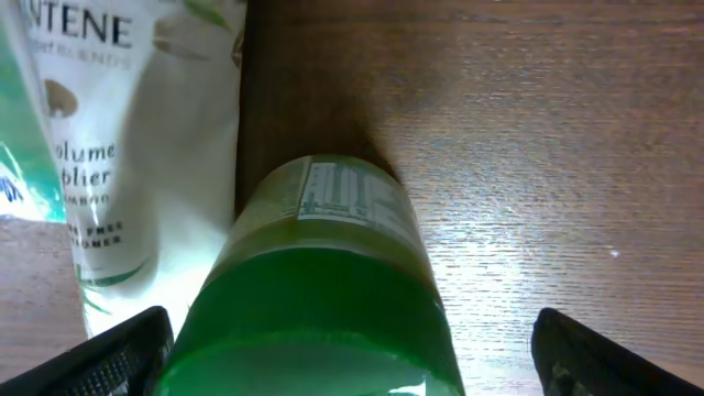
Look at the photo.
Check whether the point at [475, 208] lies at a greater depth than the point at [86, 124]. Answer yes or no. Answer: yes
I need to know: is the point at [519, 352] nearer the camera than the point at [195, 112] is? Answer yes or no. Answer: no
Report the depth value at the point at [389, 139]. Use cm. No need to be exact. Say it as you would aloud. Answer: thirteen centimetres
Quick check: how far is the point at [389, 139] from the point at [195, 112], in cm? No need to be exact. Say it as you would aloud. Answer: seven centimetres
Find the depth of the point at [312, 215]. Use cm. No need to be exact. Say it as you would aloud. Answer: nine centimetres
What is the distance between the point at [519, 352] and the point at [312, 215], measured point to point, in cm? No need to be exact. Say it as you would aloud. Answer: fifteen centimetres
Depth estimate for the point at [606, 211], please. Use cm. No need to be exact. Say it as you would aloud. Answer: fourteen centimetres
